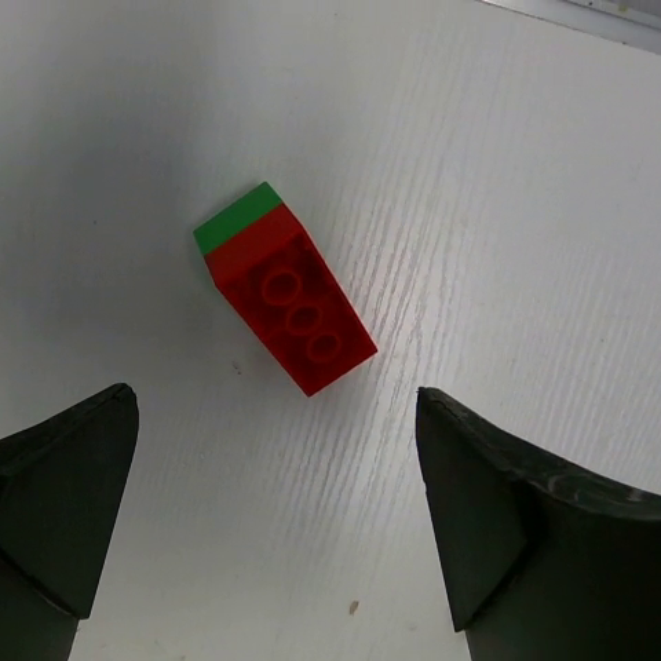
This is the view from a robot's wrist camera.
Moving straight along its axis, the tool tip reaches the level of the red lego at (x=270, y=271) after 3.8 cm.
